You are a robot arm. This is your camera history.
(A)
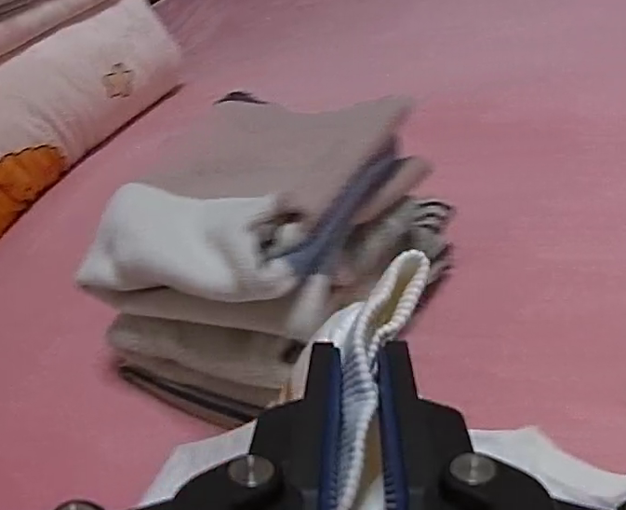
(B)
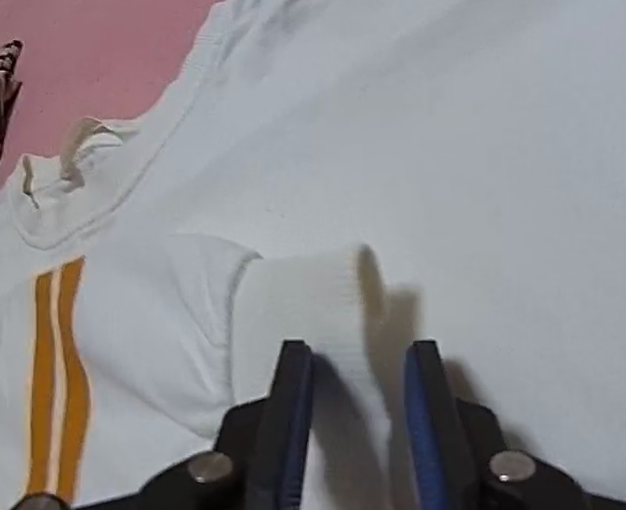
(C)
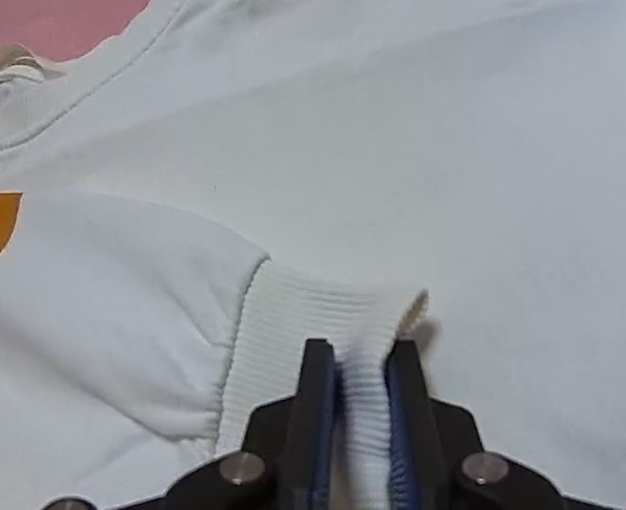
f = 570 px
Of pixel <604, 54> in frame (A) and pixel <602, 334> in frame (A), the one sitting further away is pixel <604, 54> in frame (A).
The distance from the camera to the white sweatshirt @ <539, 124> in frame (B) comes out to 0.127 m.
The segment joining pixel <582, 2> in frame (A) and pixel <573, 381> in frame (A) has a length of 0.889 m.
